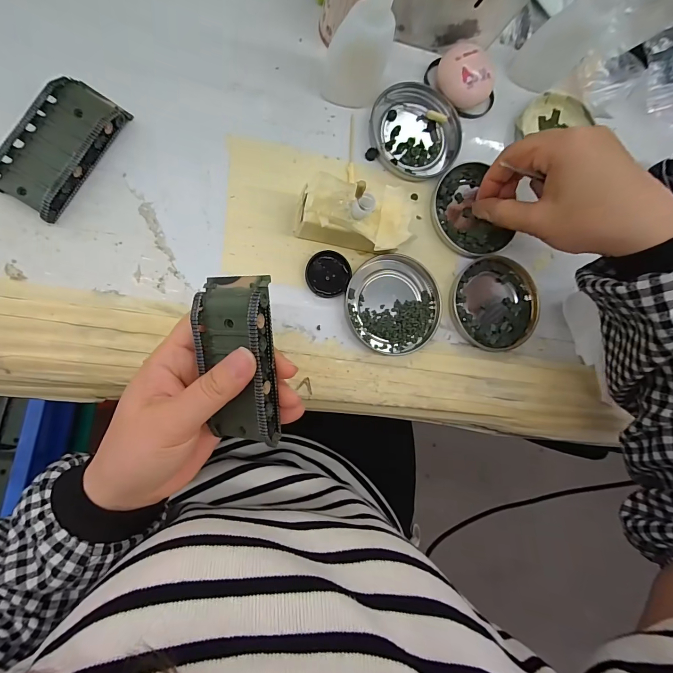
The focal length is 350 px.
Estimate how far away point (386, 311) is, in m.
0.276
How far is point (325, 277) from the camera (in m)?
0.270
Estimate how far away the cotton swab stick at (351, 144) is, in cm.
28.3
